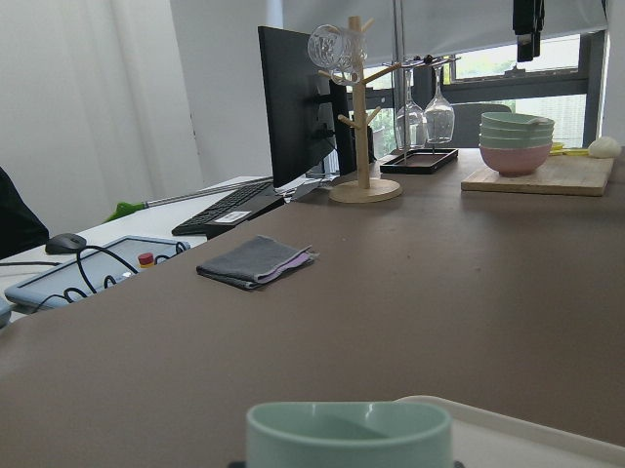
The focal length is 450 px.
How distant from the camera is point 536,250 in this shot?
584mm

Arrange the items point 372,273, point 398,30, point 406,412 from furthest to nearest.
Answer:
point 398,30 > point 372,273 > point 406,412

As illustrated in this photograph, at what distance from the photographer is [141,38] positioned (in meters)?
2.375

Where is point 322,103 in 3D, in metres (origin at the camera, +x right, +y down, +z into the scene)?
(0.025, -0.346, 1.180)

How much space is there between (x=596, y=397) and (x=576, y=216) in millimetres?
421

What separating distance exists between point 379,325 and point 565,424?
185mm

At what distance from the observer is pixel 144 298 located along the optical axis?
579 mm

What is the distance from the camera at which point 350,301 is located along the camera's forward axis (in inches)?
20.01

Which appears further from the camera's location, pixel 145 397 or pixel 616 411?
pixel 145 397

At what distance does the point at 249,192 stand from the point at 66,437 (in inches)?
43.20

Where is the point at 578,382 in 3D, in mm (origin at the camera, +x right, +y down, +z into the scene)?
(202, 111, 344)

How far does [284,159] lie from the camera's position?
0.976 meters

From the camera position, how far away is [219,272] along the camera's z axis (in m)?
0.606

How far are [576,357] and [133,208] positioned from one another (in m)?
1.360

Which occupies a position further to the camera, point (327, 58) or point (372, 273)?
point (327, 58)

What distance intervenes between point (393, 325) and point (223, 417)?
0.187 metres

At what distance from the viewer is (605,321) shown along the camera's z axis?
417 millimetres

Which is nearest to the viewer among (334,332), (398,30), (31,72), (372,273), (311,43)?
(334,332)

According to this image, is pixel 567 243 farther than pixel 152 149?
No

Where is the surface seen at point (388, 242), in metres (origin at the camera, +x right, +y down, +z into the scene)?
(0.111, 0.008, 0.670)

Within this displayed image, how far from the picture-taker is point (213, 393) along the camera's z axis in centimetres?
38.3

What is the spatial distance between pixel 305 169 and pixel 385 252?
20.02 inches

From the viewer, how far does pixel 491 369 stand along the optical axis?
0.372 metres
